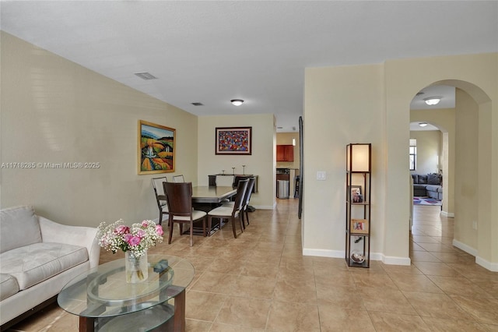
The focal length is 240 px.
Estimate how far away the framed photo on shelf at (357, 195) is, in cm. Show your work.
Edges: (357, 185), (357, 202)
Real span ≈ 22.4 cm
Span in the image = 202 - 185 = 17 px
Distance from the camera = focal length · real span / span in the image = 240 · 22.4 / 17 = 316.2 cm
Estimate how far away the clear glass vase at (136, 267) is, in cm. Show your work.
Edges: (130, 252), (130, 283)
Real span ≈ 22.9 cm
Span in the image = 283 - 252 = 31 px
Distance from the camera = focal length · real span / span in the image = 240 · 22.9 / 31 = 177.3 cm
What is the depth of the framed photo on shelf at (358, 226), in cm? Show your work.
Edges: (350, 226), (368, 226)
Real span ≈ 23.9 cm
Span in the image = 368 - 350 = 18 px
Distance from the camera = focal length · real span / span in the image = 240 · 23.9 / 18 = 318.7 cm
